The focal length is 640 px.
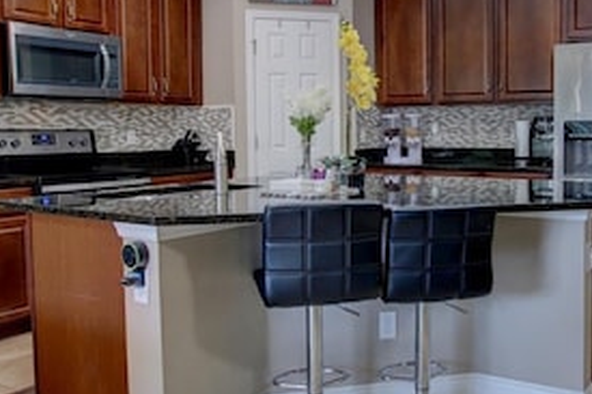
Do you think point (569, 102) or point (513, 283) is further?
point (569, 102)

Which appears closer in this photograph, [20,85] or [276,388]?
[276,388]

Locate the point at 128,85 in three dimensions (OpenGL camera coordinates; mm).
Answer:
(-1165, 809, -4795)

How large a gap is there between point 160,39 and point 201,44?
1.24 feet

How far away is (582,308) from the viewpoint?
7.86 feet

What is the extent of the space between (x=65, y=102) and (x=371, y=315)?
119 inches

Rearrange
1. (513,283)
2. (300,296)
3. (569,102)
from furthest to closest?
(569,102)
(513,283)
(300,296)

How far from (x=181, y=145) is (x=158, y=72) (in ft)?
2.04

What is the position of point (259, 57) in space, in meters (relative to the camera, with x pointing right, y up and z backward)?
(-0.26, 1.08, -5.00)

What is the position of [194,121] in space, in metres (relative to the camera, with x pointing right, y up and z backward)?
(-0.79, 0.62, -5.39)

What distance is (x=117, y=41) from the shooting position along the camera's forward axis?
4.66m

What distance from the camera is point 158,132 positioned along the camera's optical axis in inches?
209

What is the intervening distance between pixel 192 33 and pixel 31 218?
292 cm

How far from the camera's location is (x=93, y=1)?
456cm

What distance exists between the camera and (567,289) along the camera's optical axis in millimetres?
2423

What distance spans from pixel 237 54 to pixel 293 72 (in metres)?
0.44

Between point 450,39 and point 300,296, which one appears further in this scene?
point 450,39

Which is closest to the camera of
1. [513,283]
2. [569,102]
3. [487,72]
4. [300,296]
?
[300,296]

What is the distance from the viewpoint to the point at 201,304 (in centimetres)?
233

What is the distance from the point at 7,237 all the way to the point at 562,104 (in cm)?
347

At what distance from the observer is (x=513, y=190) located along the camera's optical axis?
2563 mm

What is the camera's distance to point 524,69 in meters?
4.68

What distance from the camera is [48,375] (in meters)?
2.68
